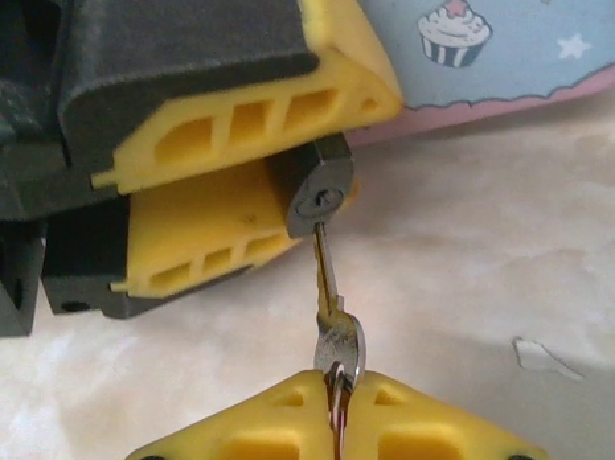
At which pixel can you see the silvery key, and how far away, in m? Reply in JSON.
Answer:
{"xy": [340, 339], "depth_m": 0.092}

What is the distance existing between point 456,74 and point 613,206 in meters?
0.054

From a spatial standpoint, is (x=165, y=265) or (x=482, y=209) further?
(x=482, y=209)

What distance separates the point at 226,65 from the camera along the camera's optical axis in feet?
0.260

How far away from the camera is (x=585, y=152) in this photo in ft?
0.479

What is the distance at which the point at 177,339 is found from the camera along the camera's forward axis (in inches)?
6.73

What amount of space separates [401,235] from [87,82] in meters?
0.105

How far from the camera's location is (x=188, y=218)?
0.371 feet

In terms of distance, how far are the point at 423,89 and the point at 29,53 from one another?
9.8 centimetres

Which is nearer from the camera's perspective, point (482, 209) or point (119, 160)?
point (119, 160)

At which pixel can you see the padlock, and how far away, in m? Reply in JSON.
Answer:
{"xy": [318, 191], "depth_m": 0.116}

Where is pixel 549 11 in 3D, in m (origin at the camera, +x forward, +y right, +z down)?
(0.120, 0.058, -0.053)

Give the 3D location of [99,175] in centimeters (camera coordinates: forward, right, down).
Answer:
(7.9, -3.1, -0.8)

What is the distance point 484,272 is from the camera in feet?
0.455

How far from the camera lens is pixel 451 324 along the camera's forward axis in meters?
0.135

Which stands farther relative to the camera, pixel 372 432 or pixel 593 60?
pixel 593 60

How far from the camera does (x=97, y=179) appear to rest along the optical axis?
0.080 meters

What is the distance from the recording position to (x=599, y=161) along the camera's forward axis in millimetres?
142

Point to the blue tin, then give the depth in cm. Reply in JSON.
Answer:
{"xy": [500, 1], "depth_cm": 12.3}

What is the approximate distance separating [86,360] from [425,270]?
0.119m
